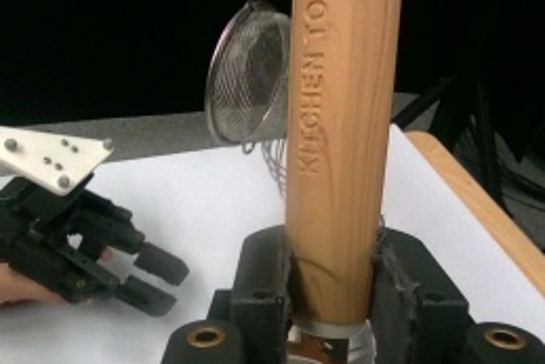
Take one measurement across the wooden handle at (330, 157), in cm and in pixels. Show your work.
Physical span ≈ 1.9 cm
Edges: (289, 155), (384, 161)
Apparent span = √((384 - 289)² + (161 - 155)²) = 95 px
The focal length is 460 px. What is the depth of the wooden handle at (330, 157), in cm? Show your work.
Distance from the camera = focal length × physical span / apparent span = 460 × 1.9 / 95 = 9.2 cm
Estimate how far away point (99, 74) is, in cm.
123.5
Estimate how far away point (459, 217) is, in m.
0.501
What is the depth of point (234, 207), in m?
0.478
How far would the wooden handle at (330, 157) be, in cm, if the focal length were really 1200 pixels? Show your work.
Distance from the camera = focal length × physical span / apparent span = 1200 × 1.9 / 95 = 24.0 cm
